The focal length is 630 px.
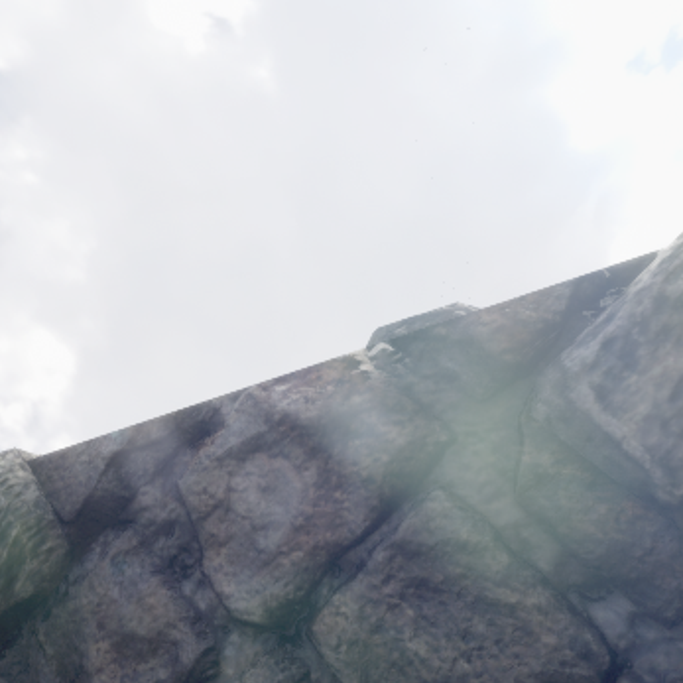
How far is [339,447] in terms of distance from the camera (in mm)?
1399

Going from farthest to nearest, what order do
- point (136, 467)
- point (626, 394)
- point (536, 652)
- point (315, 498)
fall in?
point (136, 467) > point (315, 498) > point (626, 394) > point (536, 652)

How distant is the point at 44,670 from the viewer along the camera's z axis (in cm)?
139

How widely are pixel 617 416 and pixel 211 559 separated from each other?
0.88 metres

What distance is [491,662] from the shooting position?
1126mm

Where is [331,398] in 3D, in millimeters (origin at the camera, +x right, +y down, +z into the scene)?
(-33, 139, 1459)

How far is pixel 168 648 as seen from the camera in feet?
4.33

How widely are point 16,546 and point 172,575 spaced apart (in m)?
0.47

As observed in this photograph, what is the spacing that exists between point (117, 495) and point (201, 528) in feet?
0.93

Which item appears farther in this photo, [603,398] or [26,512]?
[26,512]

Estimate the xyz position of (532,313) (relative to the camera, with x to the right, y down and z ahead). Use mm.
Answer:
(383, -48, 1392)

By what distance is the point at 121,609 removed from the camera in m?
1.40

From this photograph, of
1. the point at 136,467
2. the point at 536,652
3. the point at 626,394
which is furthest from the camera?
the point at 136,467

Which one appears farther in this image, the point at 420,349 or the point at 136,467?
the point at 136,467

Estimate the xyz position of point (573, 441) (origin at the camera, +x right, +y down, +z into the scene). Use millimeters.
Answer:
(417, 194, 1231)

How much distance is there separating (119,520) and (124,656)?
0.32 meters

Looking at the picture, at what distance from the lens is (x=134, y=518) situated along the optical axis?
4.90 feet

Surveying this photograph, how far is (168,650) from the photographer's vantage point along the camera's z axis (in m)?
1.32

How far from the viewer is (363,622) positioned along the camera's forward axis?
4.00 feet

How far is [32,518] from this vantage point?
5.08 feet

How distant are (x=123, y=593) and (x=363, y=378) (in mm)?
769

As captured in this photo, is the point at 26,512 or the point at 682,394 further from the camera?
the point at 26,512

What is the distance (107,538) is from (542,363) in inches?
43.2
